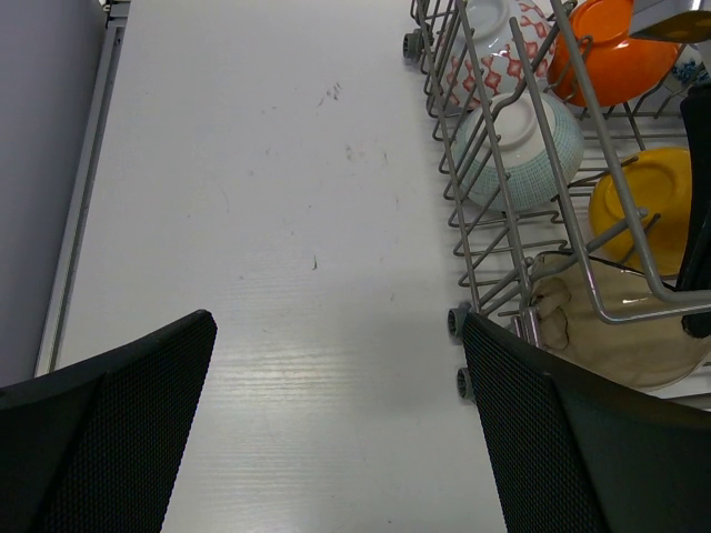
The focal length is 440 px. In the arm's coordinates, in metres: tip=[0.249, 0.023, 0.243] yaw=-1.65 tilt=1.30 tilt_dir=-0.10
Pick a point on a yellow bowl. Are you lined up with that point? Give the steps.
Yellow bowl: at (660, 177)
Where the gripper would land if lowered vertically: (329, 403)
Error right in the image: about 0.250 m
Error up in the image: about 0.160 m
Image right, in the arm's axes = (cos(yaw), sin(yaw)) = (cos(-1.65), sin(-1.65)) = (-0.079, -0.997)
Image up, in the arm's axes = (-sin(yaw), cos(yaw)) = (0.997, -0.079)
Move = error right * image right + error up * image up = 0.250 * (-0.079, -0.997) + 0.160 * (0.997, -0.079) = (0.140, -0.262) m
Target = tip + move = (0.249, 0.023) + (0.140, -0.262) = (0.389, -0.239) m
Distance to move = sqrt(0.140^2 + (-0.262)^2) = 0.297 m
Lined up (within 0.02 m)? 0.297 >= 0.02, so no
